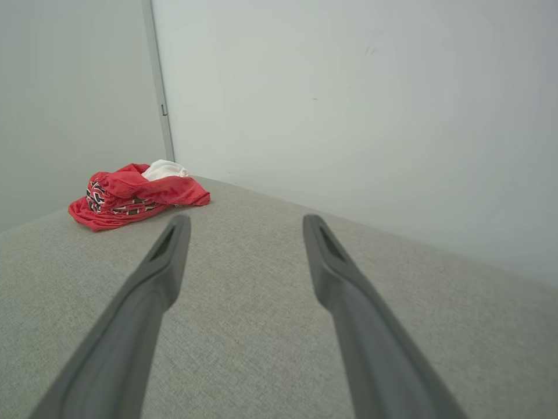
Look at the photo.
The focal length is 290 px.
Would you say the point at <286, 313> sits under 60 centimetres away from the camera? Return a boolean.
True
How far from the point at <286, 313> is the point at <25, 295>? [centimetres] A rough figure will do. Just the number.
29
Give the depth of the point at <114, 50> relative to the camera. [centimetres] A rough figure will do. Just the number.
73
Camera-wise, the point at <25, 295> or the point at <515, 369>, which is closer?
point at <515, 369>
How far does the point at <387, 322> lie from the point of view of this shot? [centimetres] A rough figure will do. Just the number.
7
Which is closer to where the photo was taken from, the point at <387, 213> or the point at <473, 365>?
point at <473, 365>
